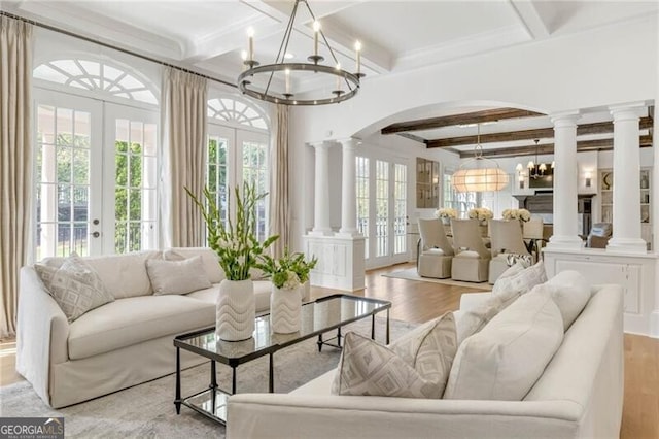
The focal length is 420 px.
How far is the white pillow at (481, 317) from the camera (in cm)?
165.6
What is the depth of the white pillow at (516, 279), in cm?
236.5
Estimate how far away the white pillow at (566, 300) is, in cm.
191.5
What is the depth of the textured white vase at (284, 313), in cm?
263.3
